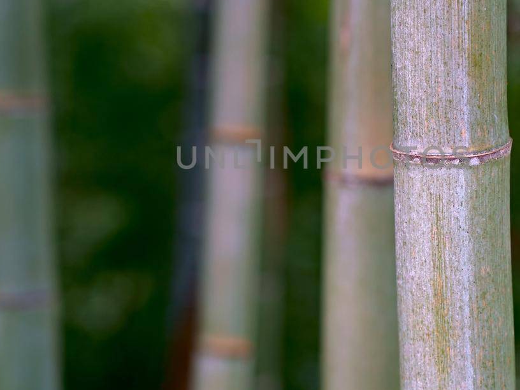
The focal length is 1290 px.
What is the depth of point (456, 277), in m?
1.104
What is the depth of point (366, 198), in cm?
135.9
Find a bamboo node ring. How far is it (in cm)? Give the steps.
Position in the image: (452, 157)
Opposite edges: (392, 158), (511, 152)
Span in pixels = √((511 - 392)² + (158 - 152)²) = 119 px
Actual span ≈ 10.0 cm
Distance from the camera = focal length · actual span / span in pixels = 1290 · 10.0 / 119 = 108.4 cm
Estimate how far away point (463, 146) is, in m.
1.086
